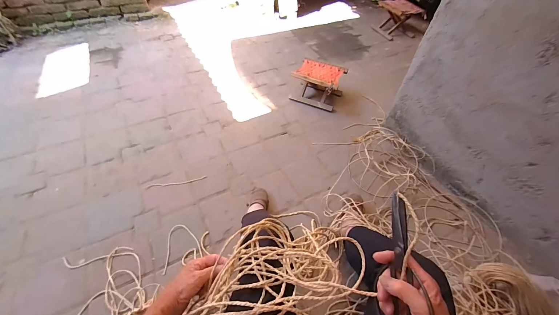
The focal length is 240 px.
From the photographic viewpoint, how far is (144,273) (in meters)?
0.83

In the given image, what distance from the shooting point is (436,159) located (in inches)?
46.05

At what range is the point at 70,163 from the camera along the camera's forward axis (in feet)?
3.71

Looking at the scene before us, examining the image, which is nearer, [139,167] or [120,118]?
[139,167]

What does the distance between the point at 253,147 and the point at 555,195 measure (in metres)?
1.20

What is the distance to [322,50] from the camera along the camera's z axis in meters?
2.06

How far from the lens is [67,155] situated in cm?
115.8

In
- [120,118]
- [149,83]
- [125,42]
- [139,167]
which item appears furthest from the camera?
[125,42]

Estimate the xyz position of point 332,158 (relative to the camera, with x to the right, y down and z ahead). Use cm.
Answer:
(27.0, 0.3, 123.4)

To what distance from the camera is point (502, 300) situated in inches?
30.69

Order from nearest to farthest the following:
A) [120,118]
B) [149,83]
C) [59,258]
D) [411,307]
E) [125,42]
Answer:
1. [411,307]
2. [59,258]
3. [120,118]
4. [149,83]
5. [125,42]

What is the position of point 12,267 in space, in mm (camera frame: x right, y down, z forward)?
(-929, 383, 840)

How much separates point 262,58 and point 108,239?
1.57 metres

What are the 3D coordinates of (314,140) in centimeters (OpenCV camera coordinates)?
(19.2, -9.3, 133.5)

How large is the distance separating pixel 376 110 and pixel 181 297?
4.862 ft

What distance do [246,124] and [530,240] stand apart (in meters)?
1.36

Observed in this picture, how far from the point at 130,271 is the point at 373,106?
152.1cm

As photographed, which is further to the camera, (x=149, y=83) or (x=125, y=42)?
(x=125, y=42)

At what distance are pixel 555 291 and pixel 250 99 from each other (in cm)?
158.0

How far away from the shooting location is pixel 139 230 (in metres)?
0.94

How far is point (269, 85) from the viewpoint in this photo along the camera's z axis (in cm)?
167.8

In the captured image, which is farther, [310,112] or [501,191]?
[310,112]

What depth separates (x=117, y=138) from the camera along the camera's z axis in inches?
49.52
